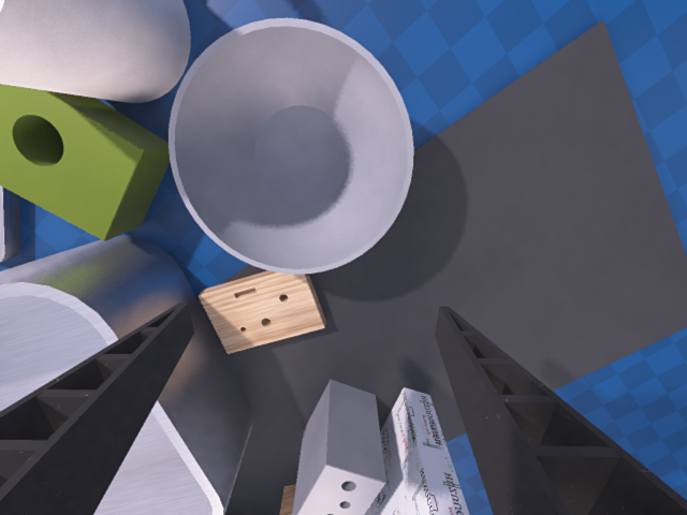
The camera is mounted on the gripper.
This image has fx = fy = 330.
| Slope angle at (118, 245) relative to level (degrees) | 90° |
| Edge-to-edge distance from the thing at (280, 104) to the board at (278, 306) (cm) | 2.3 cm |
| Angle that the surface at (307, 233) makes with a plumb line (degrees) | 39° |
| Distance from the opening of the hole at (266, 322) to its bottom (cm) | 0.8 cm |
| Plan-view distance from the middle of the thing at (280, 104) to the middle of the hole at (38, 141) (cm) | 13.3 cm |
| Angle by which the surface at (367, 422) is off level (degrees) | 90° |
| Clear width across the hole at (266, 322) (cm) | 0.7 cm |
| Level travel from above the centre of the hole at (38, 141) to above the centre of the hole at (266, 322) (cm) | 16.0 cm |
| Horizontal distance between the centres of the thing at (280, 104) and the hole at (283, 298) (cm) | 9.5 cm |
